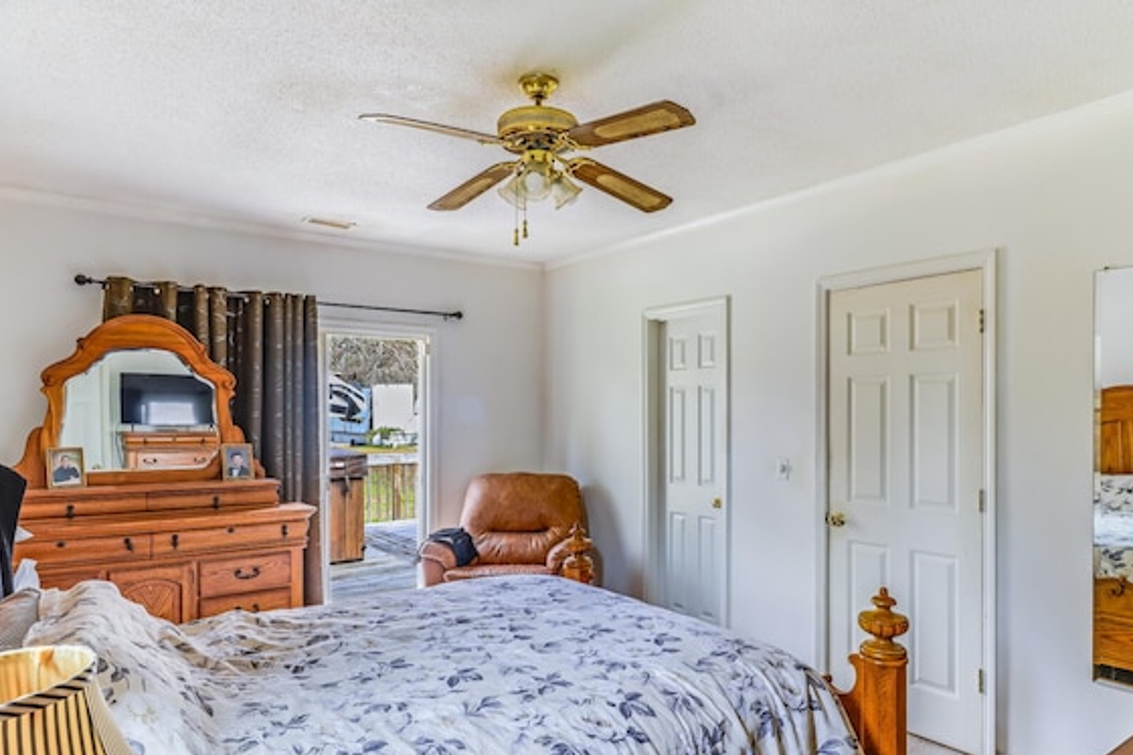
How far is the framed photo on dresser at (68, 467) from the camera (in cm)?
371.1
